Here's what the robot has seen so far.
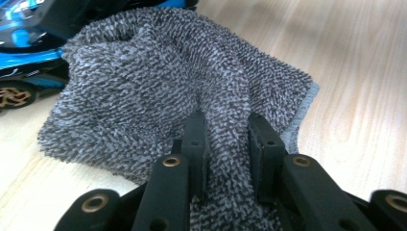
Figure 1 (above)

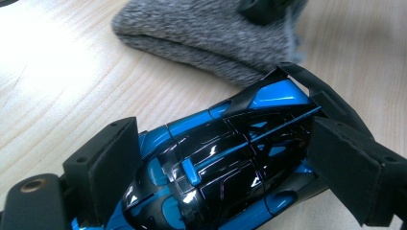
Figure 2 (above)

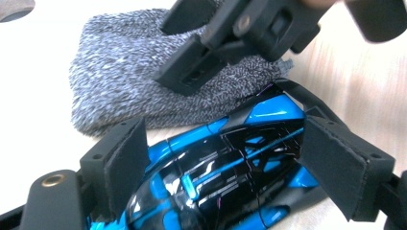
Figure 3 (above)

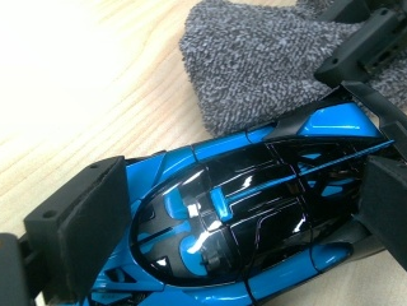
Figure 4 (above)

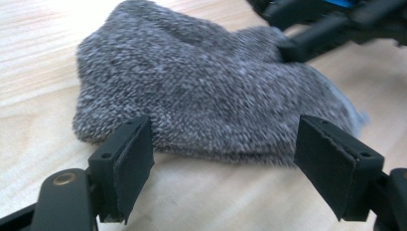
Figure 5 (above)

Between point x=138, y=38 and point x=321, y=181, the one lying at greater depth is point x=138, y=38.
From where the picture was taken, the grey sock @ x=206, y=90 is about 10.0 cm away.
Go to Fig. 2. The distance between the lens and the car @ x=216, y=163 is 8.8 cm.
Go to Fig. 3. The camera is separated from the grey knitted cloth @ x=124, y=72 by 12.5 cm.
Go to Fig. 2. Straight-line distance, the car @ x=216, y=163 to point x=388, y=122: 13.8 cm.
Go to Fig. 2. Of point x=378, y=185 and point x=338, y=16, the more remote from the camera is point x=338, y=16.
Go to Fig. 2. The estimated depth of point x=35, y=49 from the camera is 16.5 cm.
